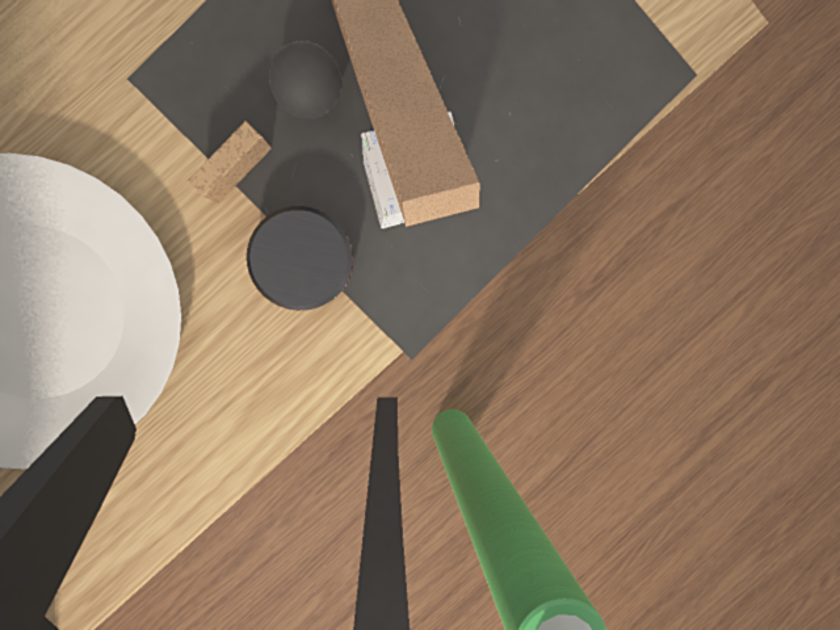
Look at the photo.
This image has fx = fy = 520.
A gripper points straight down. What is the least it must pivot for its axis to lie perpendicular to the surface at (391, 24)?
35 deg
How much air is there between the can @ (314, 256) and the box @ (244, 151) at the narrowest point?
4 centimetres
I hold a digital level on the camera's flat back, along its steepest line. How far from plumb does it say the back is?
83 deg
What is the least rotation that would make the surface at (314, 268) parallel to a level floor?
0 deg
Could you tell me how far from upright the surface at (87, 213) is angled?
67 deg
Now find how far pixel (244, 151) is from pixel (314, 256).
10 centimetres
